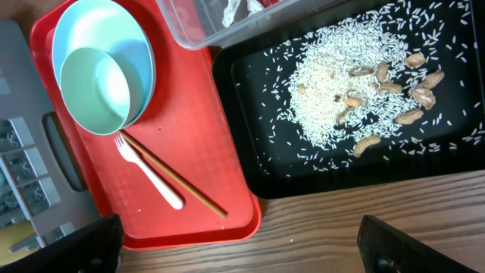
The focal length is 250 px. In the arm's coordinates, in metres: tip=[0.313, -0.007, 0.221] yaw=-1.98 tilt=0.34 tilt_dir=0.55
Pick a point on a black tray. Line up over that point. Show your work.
Black tray: pixel (241, 63)
Going straight down, the gripper lands at: (292, 123)
Error right in the picture ≈ -0.067 m
Error up in the picture ≈ 0.072 m
Picture right, in the arm's axes = (cos(yaw), sin(yaw)) = (cos(-1.98), sin(-1.98)) = (-0.398, -0.917)
Picture up, in the arm's axes = (-sin(yaw), cos(yaw)) = (0.917, -0.398)
Move = error right · picture right + error up · picture up = -0.067 · (-0.398, -0.917) + 0.072 · (0.917, -0.398) = (0.093, 0.033) m
New position = tip + move = (0.313, -0.007) + (0.093, 0.033) = (0.406, 0.026) m
Length of the move = √(0.093² + 0.033²) = 0.099 m
Lined up before the move (within 0.02 m)? 0.099 ≥ 0.02, so no
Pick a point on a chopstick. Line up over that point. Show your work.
Chopstick: pixel (132, 141)
Going straight down, the gripper lands at: (292, 123)
Error right in the picture ≈ -0.245 m
Error up in the picture ≈ -0.043 m
Picture right, in the arm's axes = (cos(yaw), sin(yaw)) = (cos(-1.98), sin(-1.98)) = (-0.398, -0.917)
Picture up, in the arm's axes = (-sin(yaw), cos(yaw)) = (0.917, -0.398)
Move = error right · picture right + error up · picture up = -0.245 · (-0.398, -0.917) + (-0.043) · (0.917, -0.398) = (0.058, 0.242) m
New position = tip + move = (0.313, -0.007) + (0.058, 0.242) = (0.371, 0.235) m
Length of the move = √(0.058² + 0.242²) = 0.249 m
Lined up before the move (within 0.02 m)? 0.249 ≥ 0.02, so no
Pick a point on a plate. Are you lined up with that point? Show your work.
Plate: pixel (96, 25)
Going straight down, the gripper lands at: (292, 123)
Error right in the picture ≈ -0.287 m
Error up in the picture ≈ 0.128 m
Picture right, in the arm's axes = (cos(yaw), sin(yaw)) = (cos(-1.98), sin(-1.98)) = (-0.398, -0.917)
Picture up, in the arm's axes = (-sin(yaw), cos(yaw)) = (0.917, -0.398)
Move = error right · picture right + error up · picture up = -0.287 · (-0.398, -0.917) + 0.128 · (0.917, -0.398) = (0.232, 0.212) m
New position = tip + move = (0.313, -0.007) + (0.232, 0.212) = (0.545, 0.205) m
Length of the move = √(0.232² + 0.212²) = 0.314 m
Lined up (within 0.02 m)? 0.314 ≥ 0.02, so no
